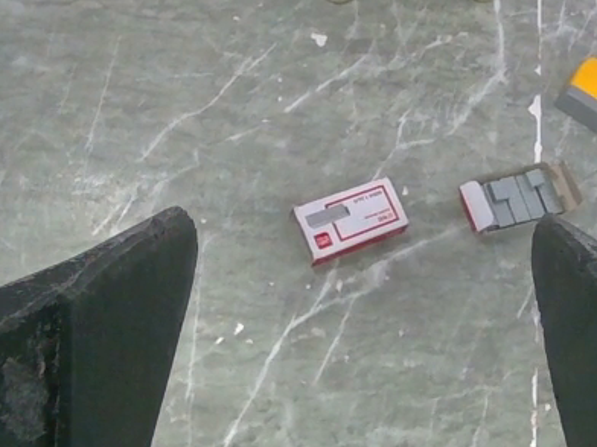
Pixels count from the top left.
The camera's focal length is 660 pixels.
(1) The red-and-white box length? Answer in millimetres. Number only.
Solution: 67
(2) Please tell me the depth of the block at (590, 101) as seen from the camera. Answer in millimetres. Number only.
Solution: 512
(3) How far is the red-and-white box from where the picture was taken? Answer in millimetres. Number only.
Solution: 428
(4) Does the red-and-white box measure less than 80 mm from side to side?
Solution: Yes
